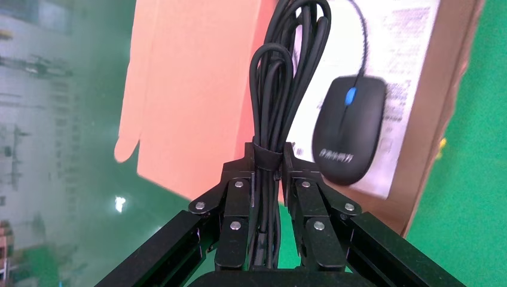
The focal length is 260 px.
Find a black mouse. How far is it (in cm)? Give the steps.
Location: (349, 119)
Edges: (336, 183), (358, 76)
Span in pixels = √((358 − 336)² + (183 − 76)²) = 109 px
Physical span ≈ 10.8 cm
Distance = focal length × physical span ÷ span in pixels = 260 × 10.8 ÷ 109 = 25.8 cm
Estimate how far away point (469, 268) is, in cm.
21.1
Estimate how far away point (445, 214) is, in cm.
21.9
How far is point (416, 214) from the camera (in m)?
0.231
